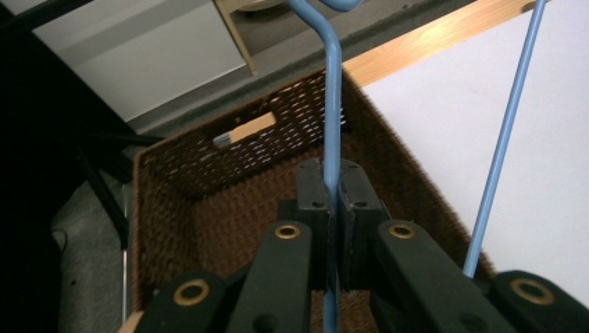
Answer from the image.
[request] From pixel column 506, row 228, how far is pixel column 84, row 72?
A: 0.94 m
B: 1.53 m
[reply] B
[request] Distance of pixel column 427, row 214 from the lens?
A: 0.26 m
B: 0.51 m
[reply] A
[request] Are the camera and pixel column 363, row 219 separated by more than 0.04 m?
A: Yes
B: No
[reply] A
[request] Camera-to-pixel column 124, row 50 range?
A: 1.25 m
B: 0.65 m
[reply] A
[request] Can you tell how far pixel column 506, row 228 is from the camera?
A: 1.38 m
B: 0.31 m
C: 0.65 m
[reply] B
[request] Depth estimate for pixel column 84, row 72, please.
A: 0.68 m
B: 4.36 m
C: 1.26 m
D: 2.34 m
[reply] C
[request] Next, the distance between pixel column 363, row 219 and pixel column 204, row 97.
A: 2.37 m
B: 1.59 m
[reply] B
